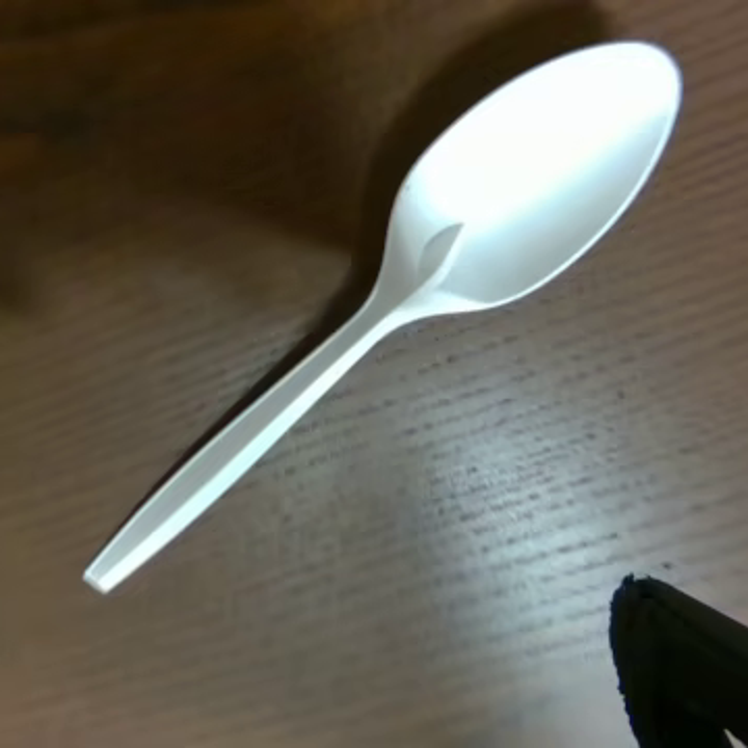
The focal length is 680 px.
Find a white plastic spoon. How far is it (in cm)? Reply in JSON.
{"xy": [526, 177], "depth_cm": 13.3}
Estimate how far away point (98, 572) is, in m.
0.170
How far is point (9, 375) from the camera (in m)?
0.154
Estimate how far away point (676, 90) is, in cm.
12.6
